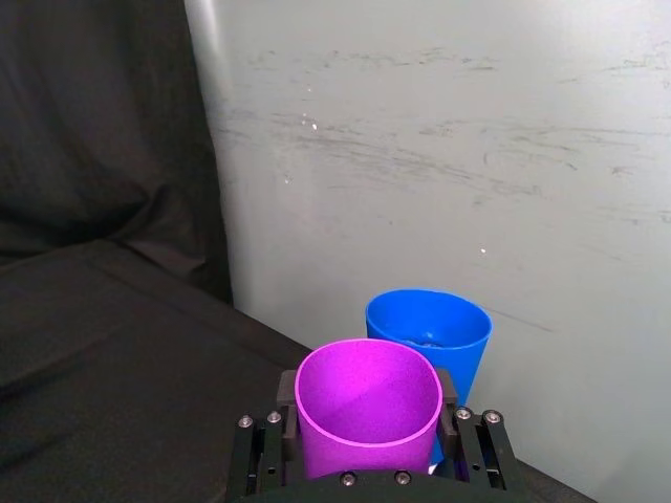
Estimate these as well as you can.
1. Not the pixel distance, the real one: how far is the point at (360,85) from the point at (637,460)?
644 mm
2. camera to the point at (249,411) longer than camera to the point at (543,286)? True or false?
False
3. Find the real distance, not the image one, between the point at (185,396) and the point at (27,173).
463 mm
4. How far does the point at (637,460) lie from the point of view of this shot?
541 mm
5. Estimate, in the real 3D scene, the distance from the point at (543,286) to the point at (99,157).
694 mm
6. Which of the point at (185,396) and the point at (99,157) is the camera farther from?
The point at (99,157)
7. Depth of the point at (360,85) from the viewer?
619 mm
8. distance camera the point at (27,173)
619 mm
